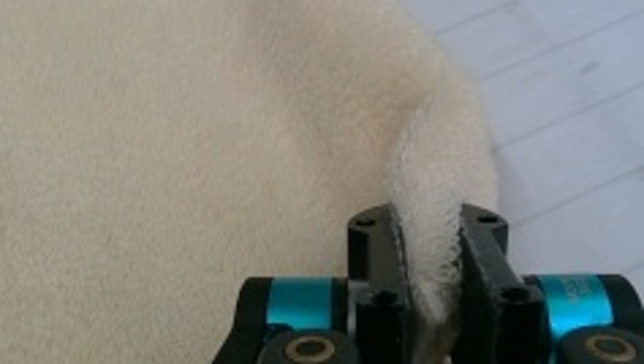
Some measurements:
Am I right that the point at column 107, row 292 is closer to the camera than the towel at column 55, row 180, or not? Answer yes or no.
Yes.

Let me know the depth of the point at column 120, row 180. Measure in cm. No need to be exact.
14

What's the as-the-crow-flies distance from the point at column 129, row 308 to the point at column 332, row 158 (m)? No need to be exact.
0.05

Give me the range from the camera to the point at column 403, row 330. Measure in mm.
75

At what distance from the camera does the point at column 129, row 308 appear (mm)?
112

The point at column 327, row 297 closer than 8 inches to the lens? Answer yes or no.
Yes.

